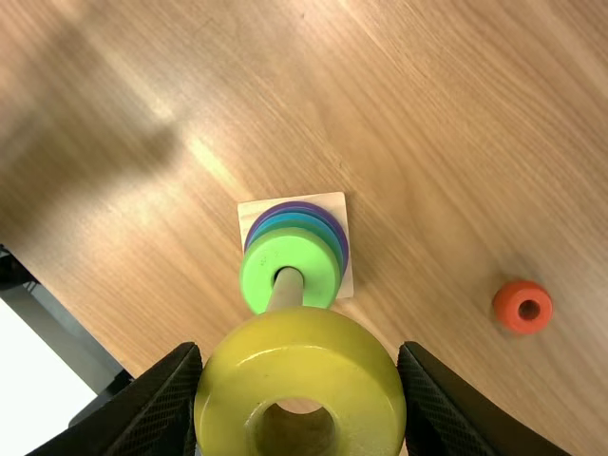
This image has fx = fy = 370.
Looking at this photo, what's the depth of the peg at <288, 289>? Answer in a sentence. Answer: The image puts the peg at <288, 289> at a depth of 157 mm.
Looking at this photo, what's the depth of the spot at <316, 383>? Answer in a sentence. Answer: The image puts the spot at <316, 383> at a depth of 74 mm.
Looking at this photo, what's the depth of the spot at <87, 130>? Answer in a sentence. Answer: The image puts the spot at <87, 130> at a depth of 299 mm.
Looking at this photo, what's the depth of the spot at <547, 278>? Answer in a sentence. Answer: The image puts the spot at <547, 278> at a depth of 308 mm.
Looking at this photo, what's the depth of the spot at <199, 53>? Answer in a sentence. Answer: The image puts the spot at <199, 53> at a depth of 292 mm.
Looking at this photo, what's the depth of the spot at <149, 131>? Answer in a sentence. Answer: The image puts the spot at <149, 131> at a depth of 299 mm.
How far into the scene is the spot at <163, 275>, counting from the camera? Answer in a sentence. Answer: The distance from the camera to the spot at <163, 275> comes out to 312 mm.
